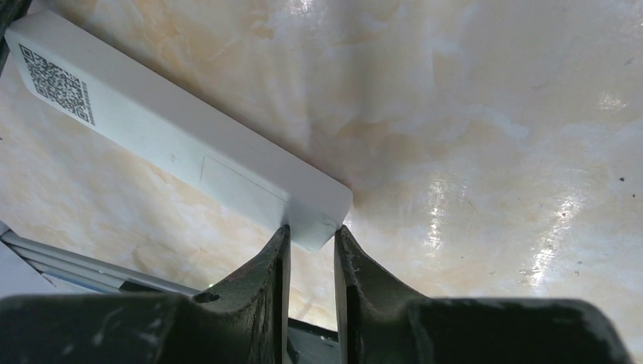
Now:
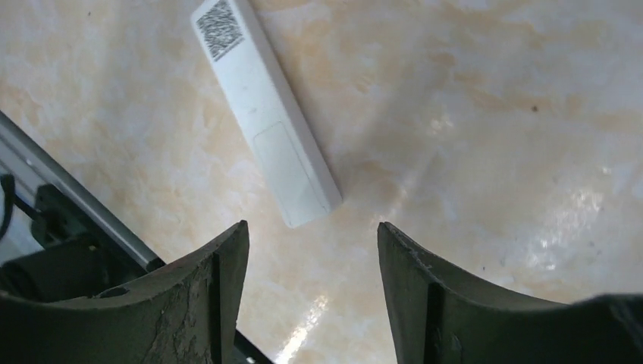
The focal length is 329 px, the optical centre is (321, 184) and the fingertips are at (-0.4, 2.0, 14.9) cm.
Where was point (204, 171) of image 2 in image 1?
[204, 222]
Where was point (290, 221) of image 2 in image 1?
[307, 248]
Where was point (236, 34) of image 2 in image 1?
[74, 82]
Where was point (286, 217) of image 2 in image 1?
[301, 246]
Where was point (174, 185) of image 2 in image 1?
[195, 244]
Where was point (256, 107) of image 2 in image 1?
[172, 152]
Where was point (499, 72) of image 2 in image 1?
out of view
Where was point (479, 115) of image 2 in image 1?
out of view
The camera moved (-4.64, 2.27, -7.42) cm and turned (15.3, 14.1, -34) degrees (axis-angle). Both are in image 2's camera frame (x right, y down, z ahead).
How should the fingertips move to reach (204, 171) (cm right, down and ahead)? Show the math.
Match in image 1: (204, 222)
Lens distortion: small
With the camera's turn undone = (204, 222) rotated by (-15.3, -14.1, 34) degrees = (69, 208)
Parallax in x = 69 - 204 = -135 px
Pixels from centre = 69 - 321 = -252 px
Depth = (focal length * move right - pixels from centre * move ahead) / parallax = (329 * (-4.64) - (-252) * (-7.42)) / (-135) = (-1526.56 - 1869.84) / (-135) = -3396.4 / (-135) = 25.2 cm
Right of the camera = (x - centre x) * depth / focal length = (204 - 321) * 25.2 / 329 = -9.0 cm
Down from the camera = (y - centre y) * depth / focal length = (171 - 184) * 25.2 / 329 = -1.0 cm
Offset = (right, down, depth) - fingertips = (-9.0, -1.0, 25.2) - (-0.4, 2.0, 14.9) = (-8.6, -3.0, 10.3) cm
Between the fingers? no
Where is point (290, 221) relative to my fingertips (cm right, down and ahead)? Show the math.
Match in image 1: (307, 248)
Lens distortion: small
With the camera's turn undone = (307, 248) rotated by (-15.3, -14.1, 34) degrees = (155, 300)
Parallax in x = 155 - 290 = -135 px
Pixels from centre = 155 - 321 = -166 px
Depth = (focal length * move right - pixels from centre * move ahead) / parallax = (329 * (-4.64) - (-166) * (-7.42)) / (-135) = (-1526.56 - 1231.72) / (-135) = -2758.28 / (-135) = 20.4 cm
Right of the camera = (x - centre x) * depth / focal length = (290 - 321) * 20.4 / 329 = -1.9 cm
Down from the camera = (y - centre y) * depth / focal length = (221 - 184) * 20.4 / 329 = 2.3 cm
Offset = (right, down, depth) - fingertips = (-1.9, 2.3, 20.4) - (-0.4, 2.0, 14.9) = (-1.5, 0.3, 5.5) cm
Between the fingers? no
